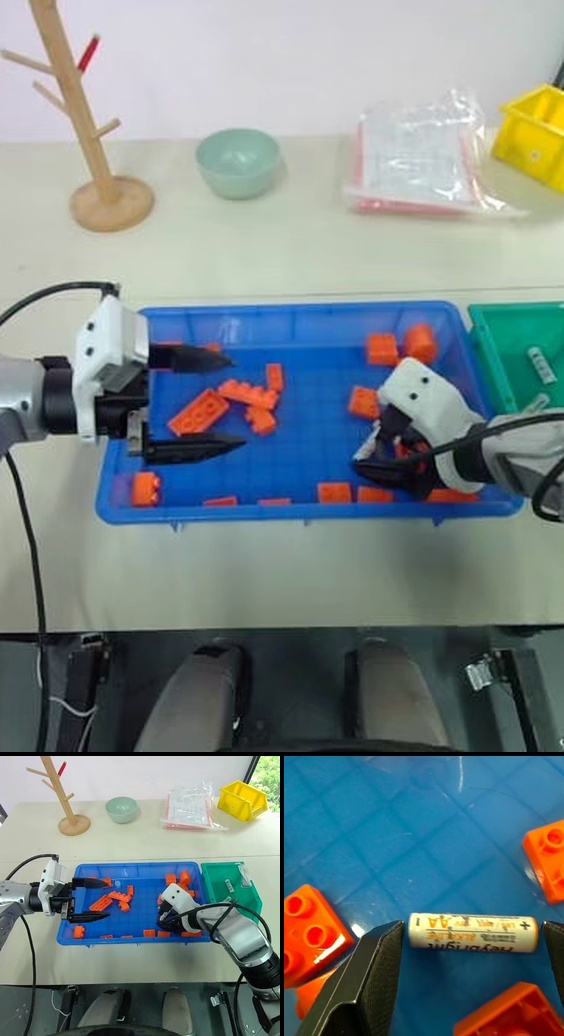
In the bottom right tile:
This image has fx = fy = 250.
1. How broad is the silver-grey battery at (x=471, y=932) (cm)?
1.4 cm or so.
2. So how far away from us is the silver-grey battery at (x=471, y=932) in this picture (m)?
Approximately 0.099 m.
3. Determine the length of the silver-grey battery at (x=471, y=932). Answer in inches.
Estimated 2.0 in.
